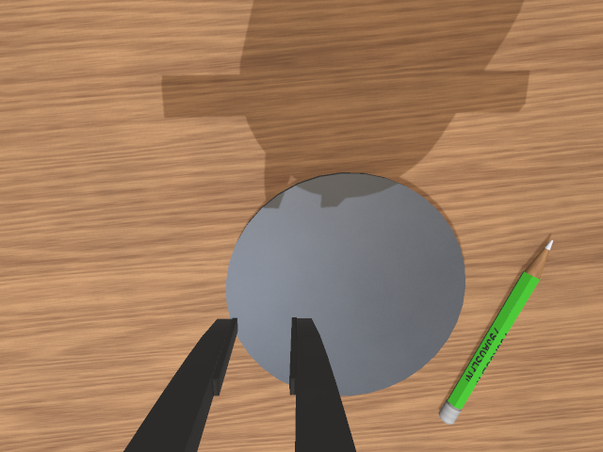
Operator: Depth estimate for the pencil at column 494, row 337, please. In centimeters, please. Return JSON.
Robot: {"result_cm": 16.7}
Operator: Hey, which is nearer the camera, the spot at pixel column 220, row 56 or the spot at pixel column 42, row 430? Return JSON.
Robot: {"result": "spot at pixel column 220, row 56"}
Operator: Give me the depth of the coaster at column 348, row 279. In centimeters, please. Return JSON.
Robot: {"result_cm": 16.1}
Operator: Estimate the distance between the camera and the spot at pixel column 454, row 387. In centimeters, please. Return JSON.
Robot: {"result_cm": 17.9}
Operator: Is the camera more than 28 cm away from the spot at pixel column 590, row 333? Return JSON.
Robot: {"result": false}
Operator: distance camera the spot at pixel column 132, row 410
In centimeters, please. Return JSON.
Robot: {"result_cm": 17.9}
Operator: Can you tell how far the spot at pixel column 470, row 216 is from the camera (centimeters)? Return JSON.
Robot: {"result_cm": 16.0}
